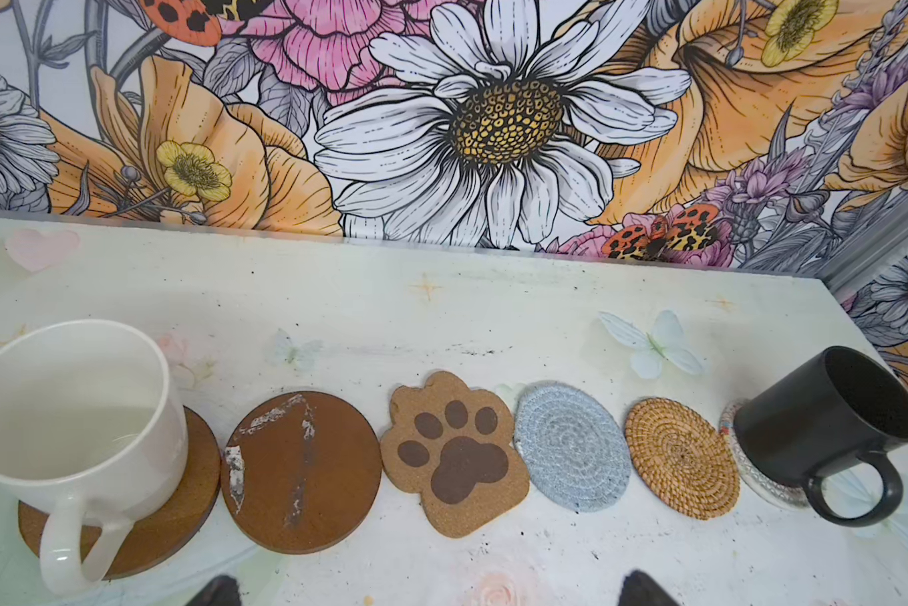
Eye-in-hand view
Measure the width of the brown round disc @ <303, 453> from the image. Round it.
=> about 4 in
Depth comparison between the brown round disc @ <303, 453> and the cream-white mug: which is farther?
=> the brown round disc
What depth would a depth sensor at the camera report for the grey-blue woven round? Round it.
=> about 15 in
